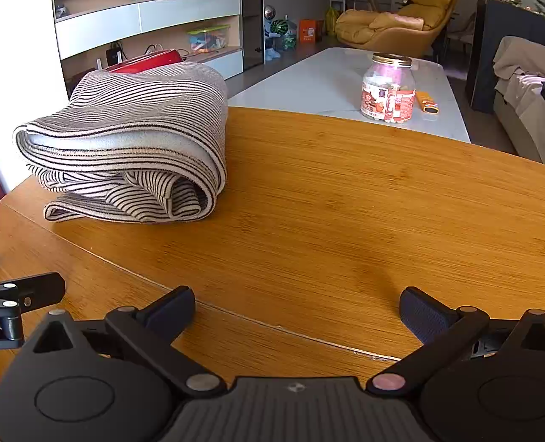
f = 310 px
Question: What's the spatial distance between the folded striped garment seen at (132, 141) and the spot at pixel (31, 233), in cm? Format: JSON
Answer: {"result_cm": 13.2}

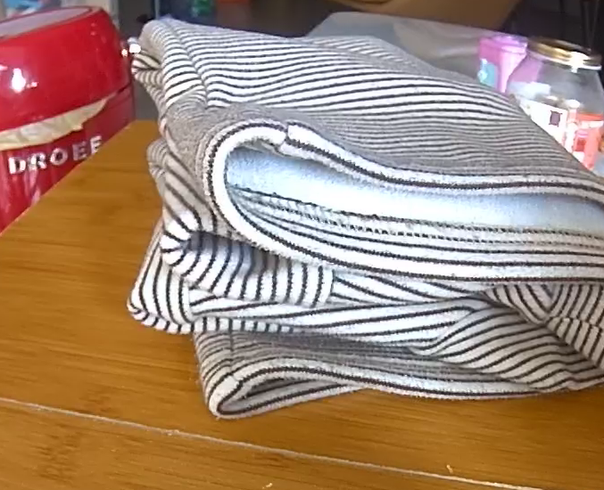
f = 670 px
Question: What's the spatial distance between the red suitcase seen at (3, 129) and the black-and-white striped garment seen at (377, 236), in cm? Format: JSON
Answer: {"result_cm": 50.8}

